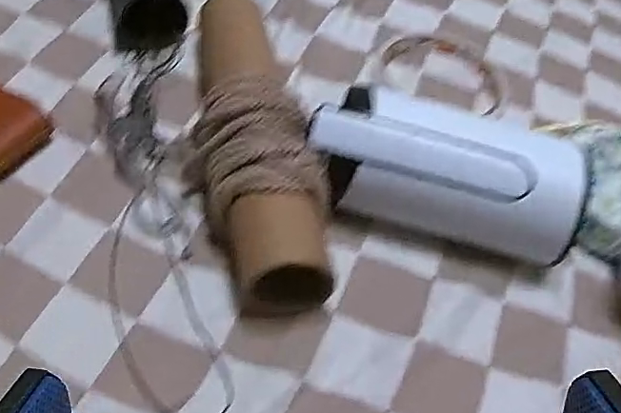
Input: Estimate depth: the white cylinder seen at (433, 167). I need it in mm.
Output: 265mm.
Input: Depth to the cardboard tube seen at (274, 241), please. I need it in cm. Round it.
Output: 23cm.
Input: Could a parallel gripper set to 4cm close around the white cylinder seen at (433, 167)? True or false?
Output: False.
